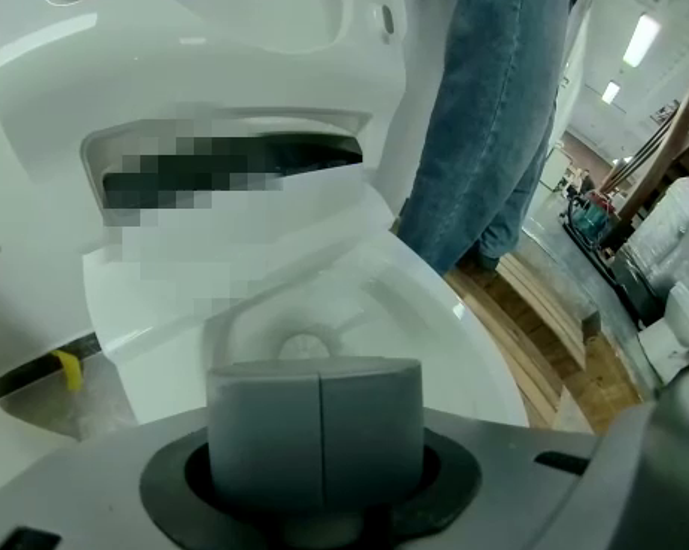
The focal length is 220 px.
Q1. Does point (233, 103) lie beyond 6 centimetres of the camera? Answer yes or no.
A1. yes

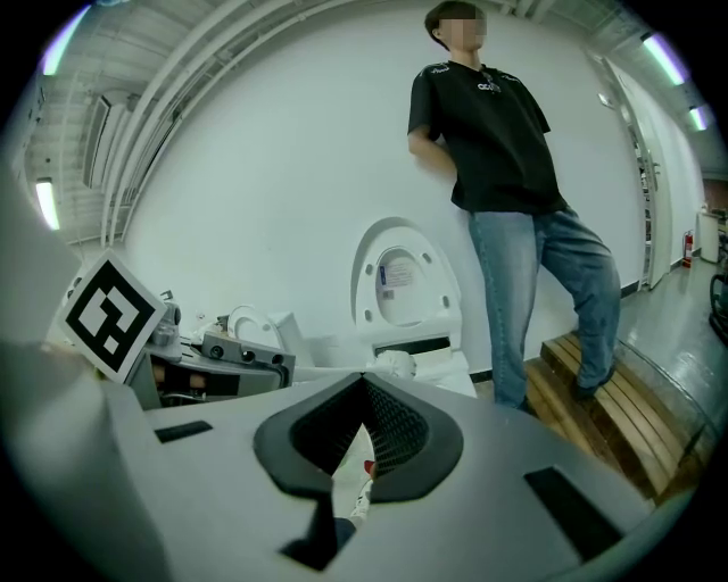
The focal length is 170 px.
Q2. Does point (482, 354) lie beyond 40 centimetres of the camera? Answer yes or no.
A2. yes

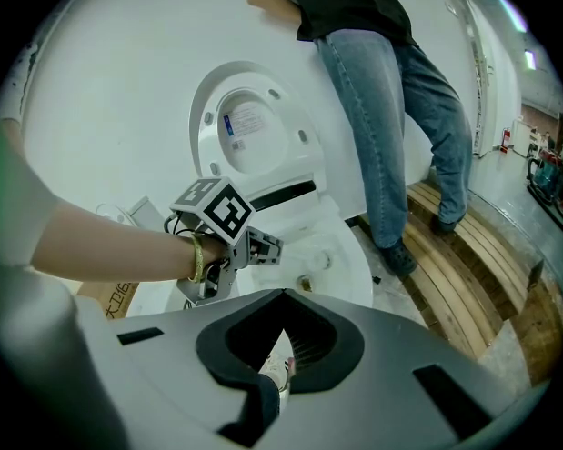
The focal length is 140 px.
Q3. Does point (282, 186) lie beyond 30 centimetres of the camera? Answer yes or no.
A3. yes

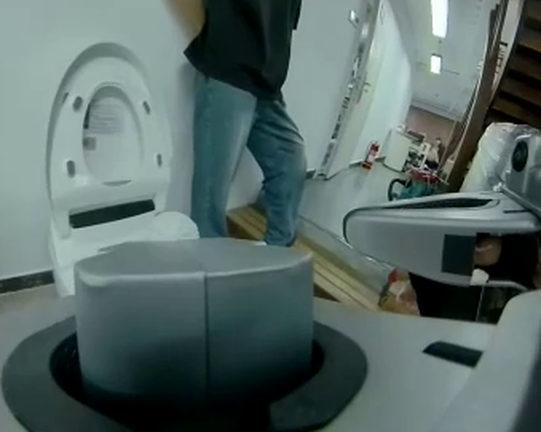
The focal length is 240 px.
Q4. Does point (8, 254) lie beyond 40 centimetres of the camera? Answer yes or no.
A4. yes

